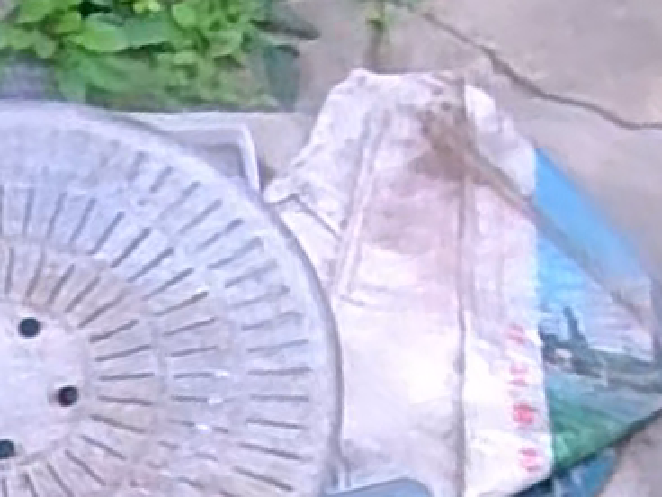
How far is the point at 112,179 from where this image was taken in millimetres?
1041

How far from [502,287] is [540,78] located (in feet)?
1.107

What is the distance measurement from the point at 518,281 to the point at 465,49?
351 mm

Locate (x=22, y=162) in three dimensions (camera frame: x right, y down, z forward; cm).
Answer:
(-25.9, -7.2, 104.3)

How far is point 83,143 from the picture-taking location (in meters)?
1.057

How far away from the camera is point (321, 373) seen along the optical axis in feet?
3.127

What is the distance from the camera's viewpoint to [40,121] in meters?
1.064

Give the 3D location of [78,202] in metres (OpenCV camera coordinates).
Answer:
(-0.209, -0.038, 1.024)

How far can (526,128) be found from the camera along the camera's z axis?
1264mm

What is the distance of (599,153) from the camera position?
1.260 m

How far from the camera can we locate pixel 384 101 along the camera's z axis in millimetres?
1279

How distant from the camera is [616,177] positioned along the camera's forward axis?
1257 mm

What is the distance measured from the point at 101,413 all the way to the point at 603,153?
59.3 cm

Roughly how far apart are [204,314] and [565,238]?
39.2cm

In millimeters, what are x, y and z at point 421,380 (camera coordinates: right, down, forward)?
(77, 112, 1057)

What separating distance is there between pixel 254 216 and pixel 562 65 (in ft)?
1.689

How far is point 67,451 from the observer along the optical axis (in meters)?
0.903

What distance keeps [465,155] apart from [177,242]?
0.351 m
